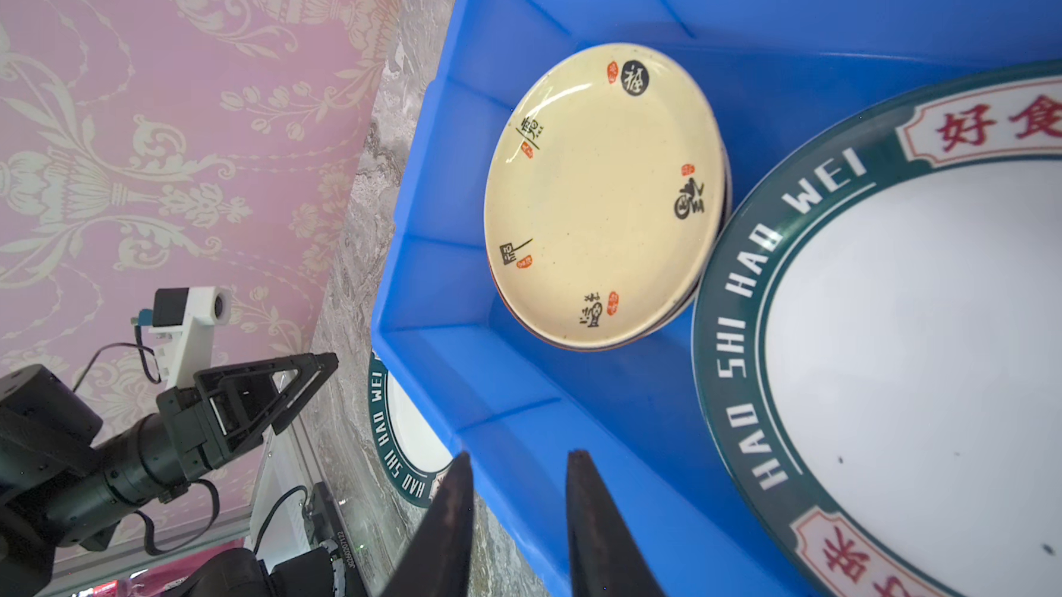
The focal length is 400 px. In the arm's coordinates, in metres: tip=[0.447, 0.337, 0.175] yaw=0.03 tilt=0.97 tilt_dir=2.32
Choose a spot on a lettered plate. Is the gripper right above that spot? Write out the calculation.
Lettered plate: at (607, 179)
Spot straight below the gripper: (513, 474)
Error right in the image ≈ -0.040 m, ignoring height (the point only appears right of the landing spot because of the viewpoint)
Error up in the image ≈ 0.111 m
Image right, in the arm's axes = (cos(yaw), sin(yaw)) = (cos(0.03), sin(0.03)) = (1.000, 0.030)
Image up, in the arm's axes = (-sin(yaw), cos(yaw)) = (-0.030, 1.000)
Move = error right · image right + error up · image up = -0.040 · (1.000, 0.030) + 0.111 · (-0.030, 1.000) = (-0.043, 0.110) m
Target = tip + move = (0.447, 0.337) + (-0.043, 0.110) = (0.404, 0.447) m
Distance to move = √((-0.043)² + 0.110²) = 0.118 m
Lined up (within 0.02 m)? 0.118 ≥ 0.02, so no
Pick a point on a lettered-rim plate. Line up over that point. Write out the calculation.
Lettered-rim plate: at (908, 139)
Spot straight below the gripper: (513, 474)
Error right in the image ≈ 0.083 m
Error up in the image ≈ 0.095 m
Image right, in the arm's axes = (cos(yaw), sin(yaw)) = (cos(0.03), sin(0.03)) = (1.000, 0.030)
Image up, in the arm's axes = (-sin(yaw), cos(yaw)) = (-0.030, 1.000)
Move = error right · image right + error up · image up = 0.083 · (1.000, 0.030) + 0.095 · (-0.030, 1.000) = (0.080, 0.097) m
Target = tip + move = (0.447, 0.337) + (0.080, 0.097) = (0.527, 0.434) m
Distance to move = √(0.080² + 0.097²) = 0.126 m
Lined up already (within 0.02 m)? 0.126 ≥ 0.02, so no
